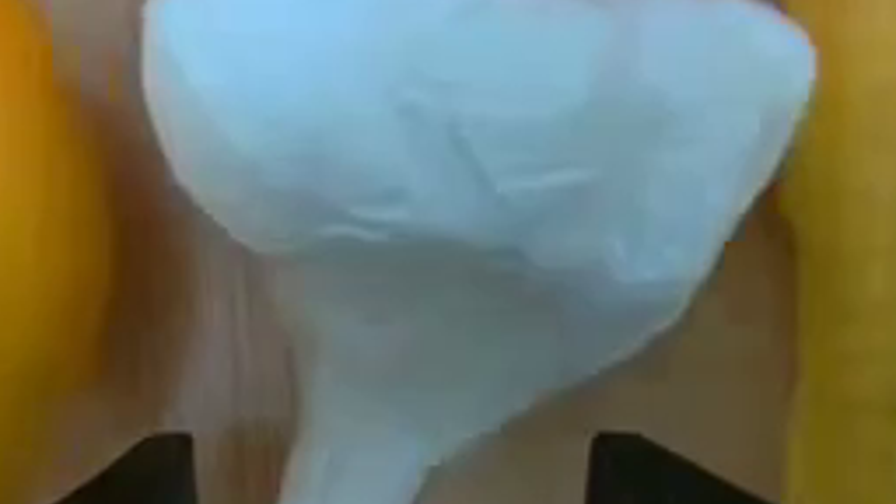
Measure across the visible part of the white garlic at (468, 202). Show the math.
Actual size ~ 4.4 cm
Opposite edges: (264, 260), (807, 108)
Apparent size = sqrt((807 - 264)**2 + (260 - 108)**2) = 564 px
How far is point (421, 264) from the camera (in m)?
0.085
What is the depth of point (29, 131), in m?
0.097
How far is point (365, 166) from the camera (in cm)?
7.9
